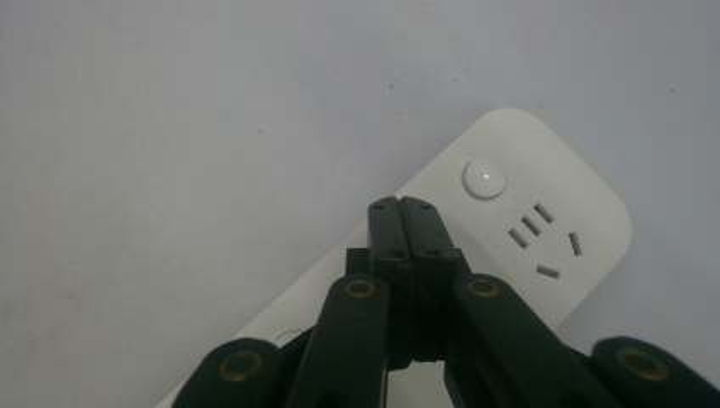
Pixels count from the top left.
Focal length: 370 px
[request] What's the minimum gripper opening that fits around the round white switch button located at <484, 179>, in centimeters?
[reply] Around 1.5 centimeters
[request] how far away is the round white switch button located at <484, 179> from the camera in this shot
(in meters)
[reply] Around 0.128 meters
